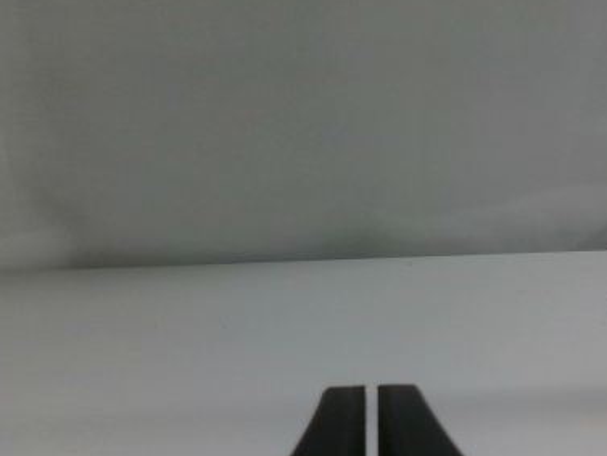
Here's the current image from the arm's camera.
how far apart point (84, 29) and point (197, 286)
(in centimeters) 20.9
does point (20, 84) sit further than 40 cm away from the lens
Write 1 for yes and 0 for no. 1
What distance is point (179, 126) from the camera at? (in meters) 0.574
